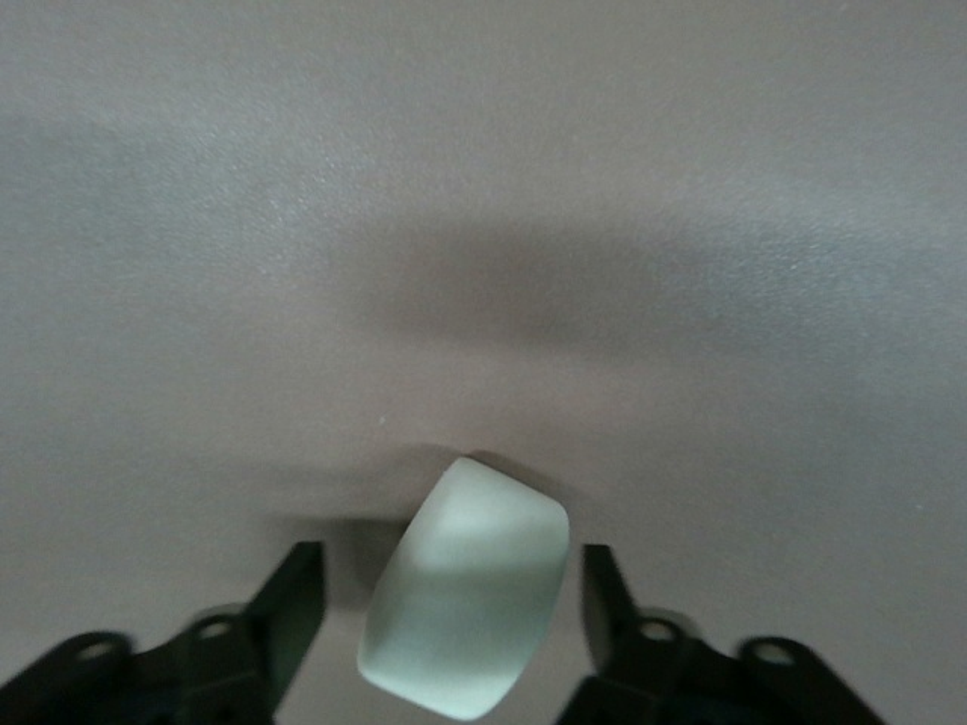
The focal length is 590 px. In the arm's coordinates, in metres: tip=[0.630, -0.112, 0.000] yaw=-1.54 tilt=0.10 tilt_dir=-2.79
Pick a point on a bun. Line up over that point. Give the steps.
Bun: pixel (466, 606)
Where the gripper would land: (451, 590)
Error right in the picture ≈ 0.004 m
Error up in the picture ≈ 0.010 m (as if seen from straight overhead; perspective puts the point's pixel below the landing spot)
Picture right, in the arm's axes = (cos(yaw), sin(yaw)) = (cos(-1.54), sin(-1.54)) = (0.031, -1.000)
Picture up, in the arm's axes = (-sin(yaw), cos(yaw)) = (1.000, 0.031)
Move = error right × picture right + error up × picture up = 0.004 × (0.031, -1.000) + 0.010 × (1.000, 0.031) = (0.010, -0.004) m
New position = tip + move = (0.630, -0.112) + (0.010, -0.004) = (0.640, -0.116) m
Distance to move = √(0.010² + (-0.004)²) = 0.011 m
Lined up to begin with (within 0.02 m)? 0.011 < 0.02, so yes
